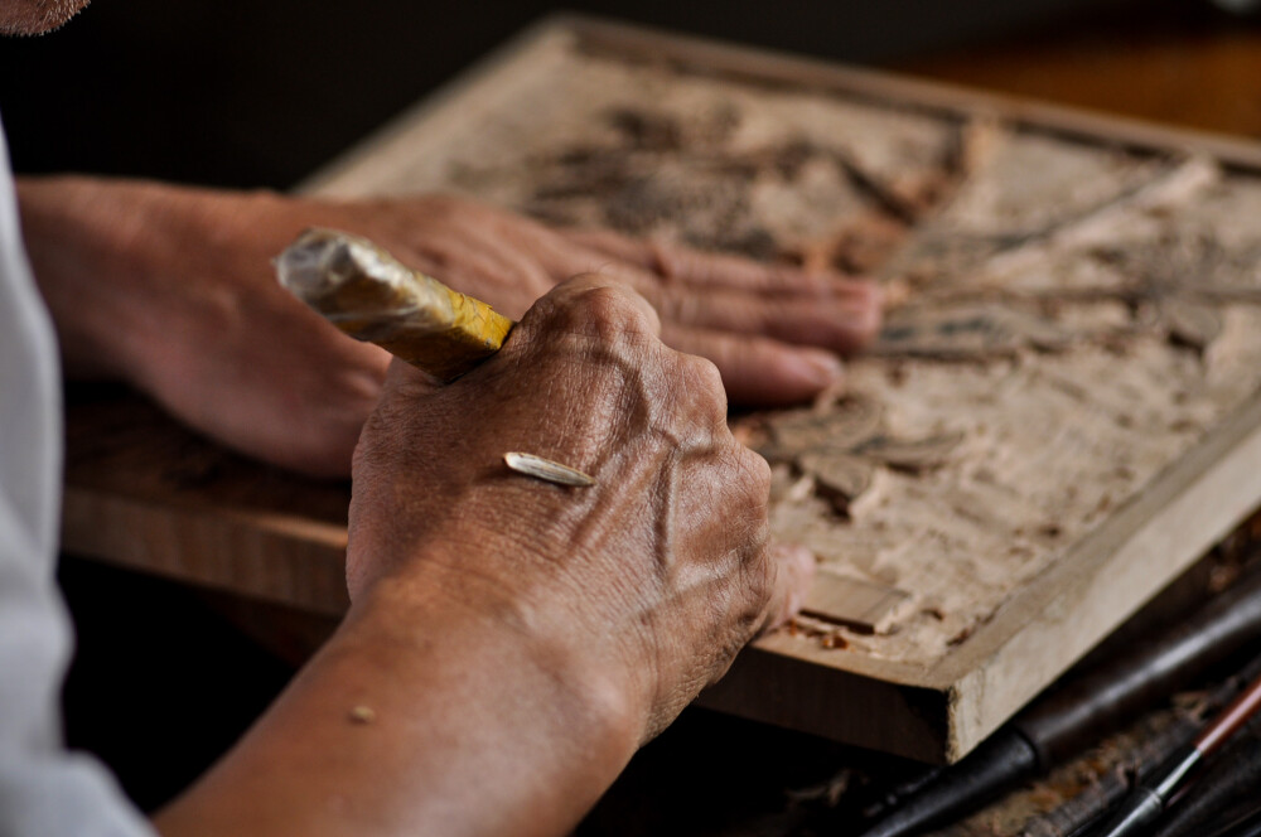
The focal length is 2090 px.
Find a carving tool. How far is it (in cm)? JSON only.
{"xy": [391, 303], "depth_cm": 57.3}
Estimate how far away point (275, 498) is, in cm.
78.3
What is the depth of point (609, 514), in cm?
61.0
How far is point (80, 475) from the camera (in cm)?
80.8
